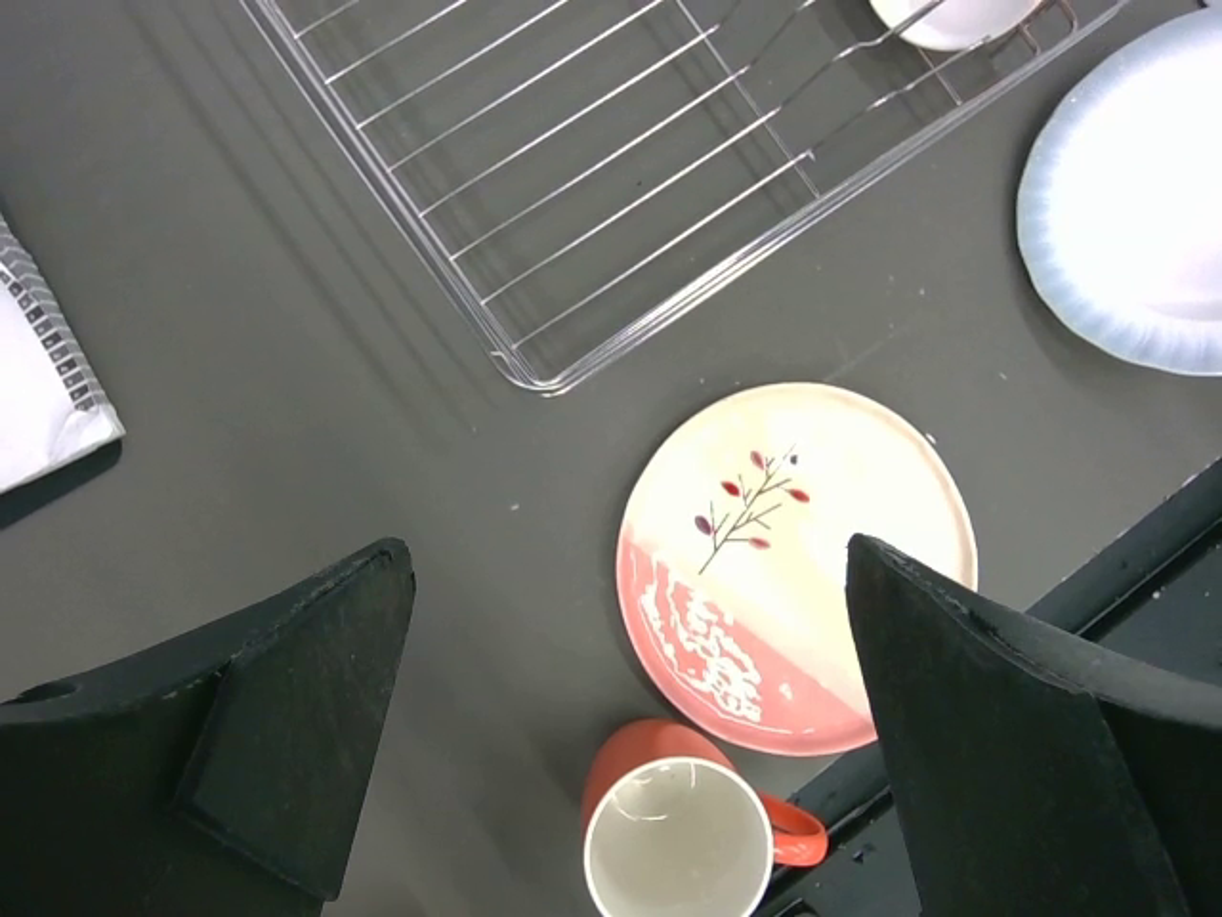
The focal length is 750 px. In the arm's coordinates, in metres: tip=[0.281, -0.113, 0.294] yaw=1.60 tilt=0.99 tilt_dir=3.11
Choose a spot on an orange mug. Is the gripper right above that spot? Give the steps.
Orange mug: at (684, 841)
Going straight down, the gripper lands at: (589, 552)
Error right in the picture ~ 0.047 m
Error up in the picture ~ -0.146 m
Picture right, in the arm's axes = (cos(yaw), sin(yaw)) = (cos(1.60), sin(1.60)) = (-0.029, 1.000)
Picture up, in the arm's axes = (-sin(yaw), cos(yaw)) = (-1.000, -0.029)
Move = error right * picture right + error up * picture up = 0.047 * (-0.029, 1.000) + (-0.146) * (-1.000, -0.029) = (0.145, 0.051) m
Target = tip + move = (0.281, -0.113) + (0.145, 0.051) = (0.426, -0.062) m
Distance to move = sqrt(0.145**2 + 0.051**2) = 0.154 m
Lined up (within 0.02 m)? 0.154 >= 0.02, so no
